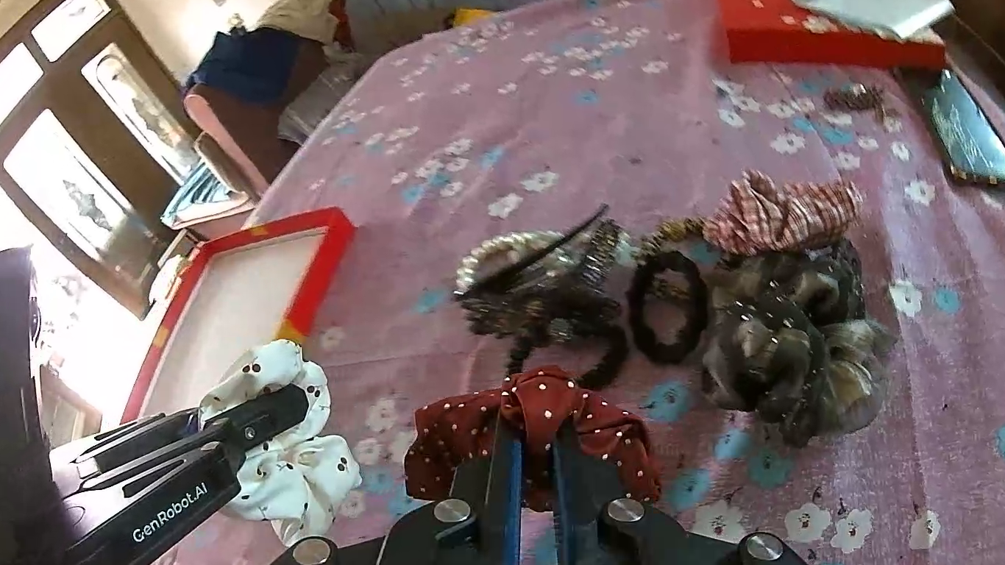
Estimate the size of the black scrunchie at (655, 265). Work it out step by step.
Real size: about 5.8 cm
Opposite edges: (667, 251), (667, 363)
Size in pixels = 363 - 251 = 112 px
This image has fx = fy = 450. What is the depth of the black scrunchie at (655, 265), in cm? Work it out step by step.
Distance from the camera = focal length * real size / size in pixels = 450 * 5.8 / 112 = 23.3 cm
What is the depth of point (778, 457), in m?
0.17
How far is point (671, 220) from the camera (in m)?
0.28
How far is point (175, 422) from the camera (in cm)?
15.8
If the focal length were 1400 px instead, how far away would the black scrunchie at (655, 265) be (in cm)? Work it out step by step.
Distance from the camera = focal length * real size / size in pixels = 1400 * 5.8 / 112 = 72.5 cm
